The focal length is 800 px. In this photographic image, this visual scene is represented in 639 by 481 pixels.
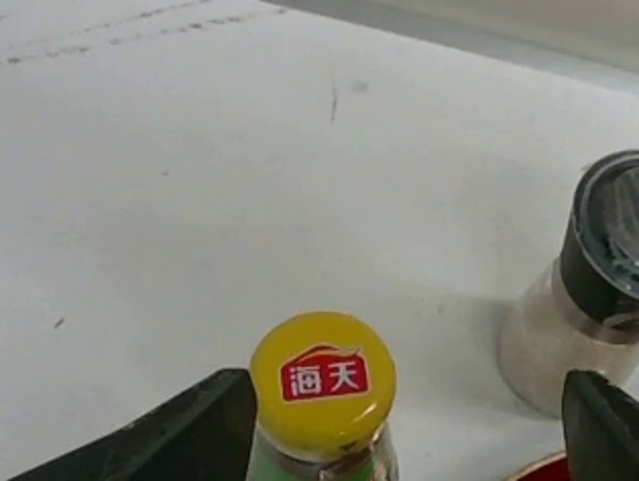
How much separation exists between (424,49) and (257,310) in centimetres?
19.4

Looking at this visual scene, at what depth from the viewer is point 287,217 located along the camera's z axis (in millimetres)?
418

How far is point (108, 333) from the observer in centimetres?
38.6

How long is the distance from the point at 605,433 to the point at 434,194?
323mm

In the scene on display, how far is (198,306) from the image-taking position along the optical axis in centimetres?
39.3

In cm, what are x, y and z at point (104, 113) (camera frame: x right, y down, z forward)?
(-11.3, -6.7, 45.0)

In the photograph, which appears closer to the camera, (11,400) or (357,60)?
(11,400)

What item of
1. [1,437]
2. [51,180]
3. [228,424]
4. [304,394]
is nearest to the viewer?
[228,424]

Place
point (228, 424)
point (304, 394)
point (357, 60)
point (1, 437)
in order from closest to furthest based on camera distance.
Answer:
point (228, 424), point (304, 394), point (1, 437), point (357, 60)

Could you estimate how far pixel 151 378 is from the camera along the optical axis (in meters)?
0.38

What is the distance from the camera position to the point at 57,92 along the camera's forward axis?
1.497 feet

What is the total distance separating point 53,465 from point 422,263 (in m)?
0.32

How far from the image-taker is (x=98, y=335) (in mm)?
385

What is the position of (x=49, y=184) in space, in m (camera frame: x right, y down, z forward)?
(-0.135, -0.027, 0.427)

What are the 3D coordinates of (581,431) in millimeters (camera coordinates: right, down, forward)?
(44, 32, 127)

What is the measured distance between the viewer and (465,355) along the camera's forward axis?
380 millimetres

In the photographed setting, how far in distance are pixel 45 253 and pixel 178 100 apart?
11.1 centimetres

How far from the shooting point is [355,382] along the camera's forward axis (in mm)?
175

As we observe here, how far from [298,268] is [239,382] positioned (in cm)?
25.7

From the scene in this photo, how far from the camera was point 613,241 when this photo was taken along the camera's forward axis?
261mm

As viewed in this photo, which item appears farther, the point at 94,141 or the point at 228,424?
the point at 94,141

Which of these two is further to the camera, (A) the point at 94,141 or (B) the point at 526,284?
(A) the point at 94,141
